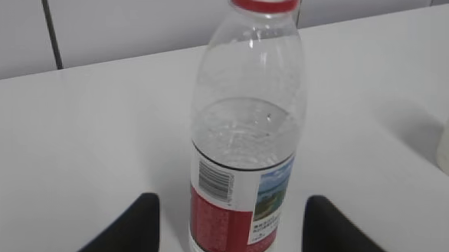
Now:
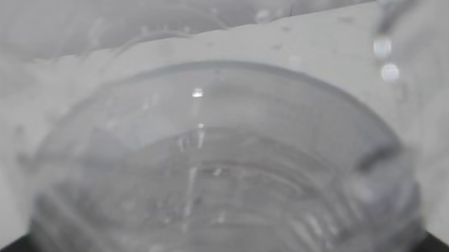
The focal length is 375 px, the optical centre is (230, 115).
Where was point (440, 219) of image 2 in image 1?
[360, 178]
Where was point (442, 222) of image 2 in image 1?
[361, 179]
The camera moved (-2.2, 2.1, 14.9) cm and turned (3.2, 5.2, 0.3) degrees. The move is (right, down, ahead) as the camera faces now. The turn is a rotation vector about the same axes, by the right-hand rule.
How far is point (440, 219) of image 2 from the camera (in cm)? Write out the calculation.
Same point in image 1: (360, 178)
Lens distortion: small
Corrected for the turn = (360, 178) rotated by (-3.2, -5.2, -0.3) degrees = (324, 197)
Disparity in x = 324 - 440 = -116 px
Pixels from centre = 324 - 230 = 94 px
Depth = (focal length * move right - pixels from centre * move ahead) / disparity = (375 * (-2.2) - 94 * 14.9) / (-116) = (-825 - 1400.6) / (-116) = -2225.6 / (-116) = 19.2 cm
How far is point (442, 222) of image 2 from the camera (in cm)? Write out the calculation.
Same point in image 1: (361, 179)
Lens distortion: small
Corrected for the turn = (361, 179) rotated by (-3.2, -5.2, -0.3) degrees = (325, 198)
Disparity in x = 325 - 442 = -117 px
Pixels from centre = 325 - 230 = 95 px
Depth = (focal length * move right - pixels from centre * move ahead) / disparity = (375 * (-2.2) - 95 * 14.9) / (-117) = (-825 - 1415.5) / (-117) = -2240.5 / (-117) = 19.1 cm
